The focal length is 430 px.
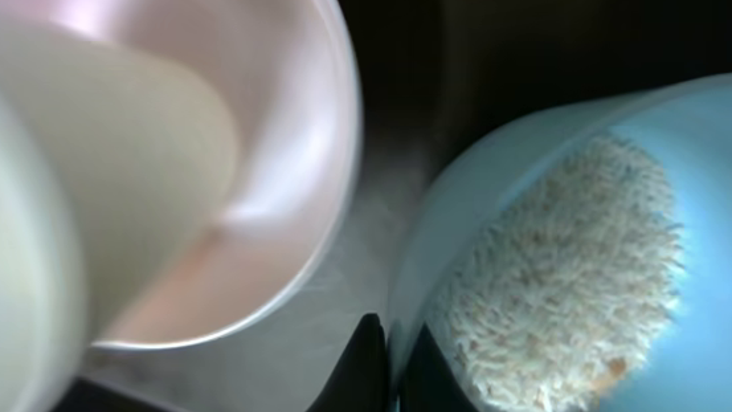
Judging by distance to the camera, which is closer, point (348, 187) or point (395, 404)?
point (395, 404)

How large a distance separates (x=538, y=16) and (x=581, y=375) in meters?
0.12

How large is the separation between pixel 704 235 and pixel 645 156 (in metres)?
0.03

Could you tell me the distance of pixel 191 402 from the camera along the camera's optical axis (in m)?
0.18

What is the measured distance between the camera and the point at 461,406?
0.202ft

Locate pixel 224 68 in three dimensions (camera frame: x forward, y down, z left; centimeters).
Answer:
(14.4, -4.6, 4.7)

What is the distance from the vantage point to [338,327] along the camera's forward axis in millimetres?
165

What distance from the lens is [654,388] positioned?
134mm

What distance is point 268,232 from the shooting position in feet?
0.52

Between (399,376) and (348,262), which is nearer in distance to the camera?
(399,376)

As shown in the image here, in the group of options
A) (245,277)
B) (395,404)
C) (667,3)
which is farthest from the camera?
(245,277)

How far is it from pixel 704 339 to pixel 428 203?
0.311 feet

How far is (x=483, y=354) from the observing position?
13.6 cm

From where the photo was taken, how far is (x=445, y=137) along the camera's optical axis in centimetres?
14.1

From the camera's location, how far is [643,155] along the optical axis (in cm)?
12.6

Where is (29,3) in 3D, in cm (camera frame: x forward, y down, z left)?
(14.5, -6.8, 11.2)

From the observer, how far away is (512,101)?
0.444ft

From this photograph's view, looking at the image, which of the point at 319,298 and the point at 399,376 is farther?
the point at 319,298

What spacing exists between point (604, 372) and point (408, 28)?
0.420 feet

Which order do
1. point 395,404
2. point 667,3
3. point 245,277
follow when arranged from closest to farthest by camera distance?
1. point 395,404
2. point 667,3
3. point 245,277

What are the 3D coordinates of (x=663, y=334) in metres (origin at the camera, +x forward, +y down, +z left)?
(0.134, 0.041, -0.095)

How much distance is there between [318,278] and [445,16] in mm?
100

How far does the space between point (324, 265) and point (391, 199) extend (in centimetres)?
3.5
